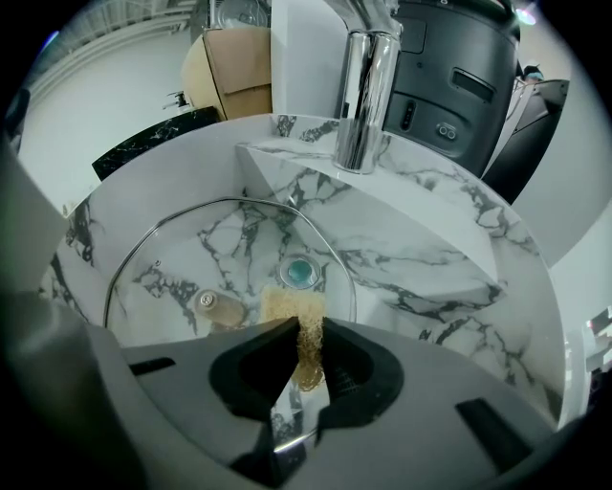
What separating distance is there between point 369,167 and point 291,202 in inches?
4.30

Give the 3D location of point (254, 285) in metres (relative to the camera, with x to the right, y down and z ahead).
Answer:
(-0.072, 0.054, 0.189)

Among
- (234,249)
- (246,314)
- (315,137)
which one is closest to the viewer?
(246,314)

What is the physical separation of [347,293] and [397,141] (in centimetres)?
19.6

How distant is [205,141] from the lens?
163mm

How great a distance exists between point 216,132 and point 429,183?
299mm

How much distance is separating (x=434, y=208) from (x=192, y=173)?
0.319m

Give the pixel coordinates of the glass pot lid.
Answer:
[183,250]

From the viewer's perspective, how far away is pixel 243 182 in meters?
0.261

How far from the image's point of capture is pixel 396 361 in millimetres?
47

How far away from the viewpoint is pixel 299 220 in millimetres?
209

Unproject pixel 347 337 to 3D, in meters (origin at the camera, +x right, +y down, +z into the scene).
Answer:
(0.023, 0.051, 0.073)

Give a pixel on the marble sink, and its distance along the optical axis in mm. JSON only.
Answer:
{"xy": [421, 257], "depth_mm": 108}

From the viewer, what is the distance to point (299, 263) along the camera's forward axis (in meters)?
0.216

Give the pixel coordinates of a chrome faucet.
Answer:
[364, 86]

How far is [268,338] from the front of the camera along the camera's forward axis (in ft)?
0.233

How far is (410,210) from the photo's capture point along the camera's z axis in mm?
103

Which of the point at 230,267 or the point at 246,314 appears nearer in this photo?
the point at 246,314

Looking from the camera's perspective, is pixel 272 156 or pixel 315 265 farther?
pixel 315 265

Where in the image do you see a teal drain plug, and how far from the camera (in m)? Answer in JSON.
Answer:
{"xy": [299, 272], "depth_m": 0.206}

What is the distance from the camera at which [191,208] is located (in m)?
0.209

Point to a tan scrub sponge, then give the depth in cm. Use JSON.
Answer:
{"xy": [287, 306], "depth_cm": 10.5}
